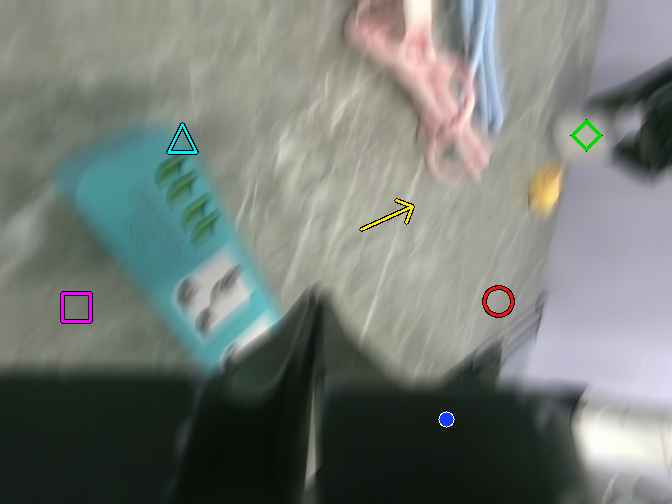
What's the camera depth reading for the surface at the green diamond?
approximately 500 mm
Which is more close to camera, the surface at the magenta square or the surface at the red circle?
the surface at the magenta square
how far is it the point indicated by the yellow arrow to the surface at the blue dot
approximately 335 mm
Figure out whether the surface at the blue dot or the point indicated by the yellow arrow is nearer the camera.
the surface at the blue dot
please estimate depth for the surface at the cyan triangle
approximately 167 mm
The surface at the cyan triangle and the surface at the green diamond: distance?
approximately 508 mm
